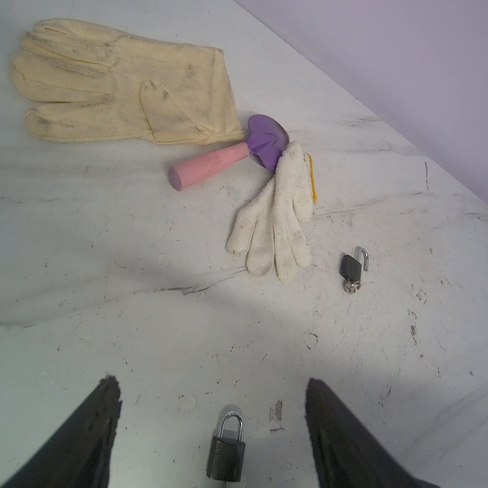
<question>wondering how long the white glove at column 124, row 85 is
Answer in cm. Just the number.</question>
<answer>24.4</answer>
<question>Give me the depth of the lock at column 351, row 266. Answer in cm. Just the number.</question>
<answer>38.5</answer>
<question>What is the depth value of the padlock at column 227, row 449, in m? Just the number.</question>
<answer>0.246</answer>
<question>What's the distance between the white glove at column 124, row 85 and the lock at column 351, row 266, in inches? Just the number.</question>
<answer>14.2</answer>
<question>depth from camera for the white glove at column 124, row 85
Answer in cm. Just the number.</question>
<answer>30.1</answer>
